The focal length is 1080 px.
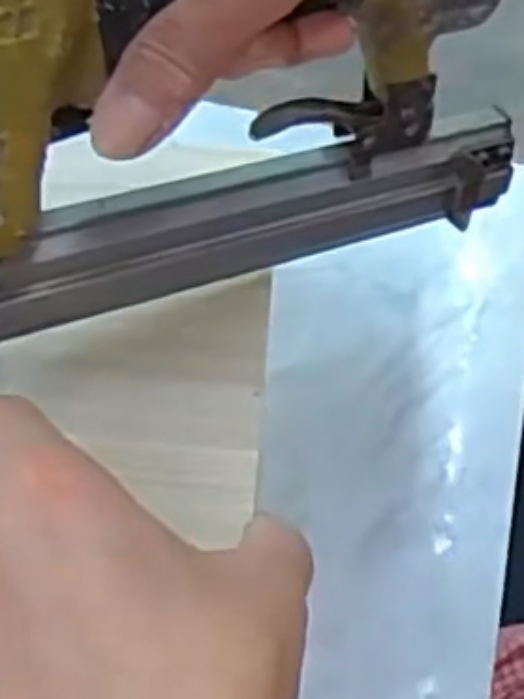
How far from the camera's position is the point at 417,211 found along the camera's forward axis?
0.39 metres

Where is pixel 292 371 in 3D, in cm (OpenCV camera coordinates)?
(1.2, 0.8, 43.1)

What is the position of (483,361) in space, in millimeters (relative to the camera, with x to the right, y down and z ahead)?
(90, 5, 442)

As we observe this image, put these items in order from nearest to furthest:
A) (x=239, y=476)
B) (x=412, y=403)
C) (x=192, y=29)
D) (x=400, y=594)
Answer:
(x=192, y=29) < (x=239, y=476) < (x=400, y=594) < (x=412, y=403)

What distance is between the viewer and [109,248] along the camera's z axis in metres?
0.33

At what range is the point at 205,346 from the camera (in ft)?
1.17

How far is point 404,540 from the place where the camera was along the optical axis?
1.268ft

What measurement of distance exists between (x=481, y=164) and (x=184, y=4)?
0.16m

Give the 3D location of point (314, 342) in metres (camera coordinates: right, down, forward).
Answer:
(0.021, -0.003, 0.443)

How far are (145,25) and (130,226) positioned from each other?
7.6 cm

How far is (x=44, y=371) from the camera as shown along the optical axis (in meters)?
0.34

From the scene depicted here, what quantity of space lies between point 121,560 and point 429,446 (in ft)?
0.64

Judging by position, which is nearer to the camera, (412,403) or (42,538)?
(42,538)

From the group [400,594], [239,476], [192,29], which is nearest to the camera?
[192,29]

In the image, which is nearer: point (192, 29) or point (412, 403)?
point (192, 29)

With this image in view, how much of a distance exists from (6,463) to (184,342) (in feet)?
0.33

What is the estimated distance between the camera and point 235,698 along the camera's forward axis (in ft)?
0.74

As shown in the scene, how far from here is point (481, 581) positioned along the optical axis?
37.6 centimetres

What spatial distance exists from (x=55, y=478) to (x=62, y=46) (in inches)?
3.98

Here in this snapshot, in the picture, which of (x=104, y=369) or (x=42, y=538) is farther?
(x=104, y=369)

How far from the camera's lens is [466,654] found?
0.36 meters

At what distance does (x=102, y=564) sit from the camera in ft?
0.80

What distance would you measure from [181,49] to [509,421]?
222 mm
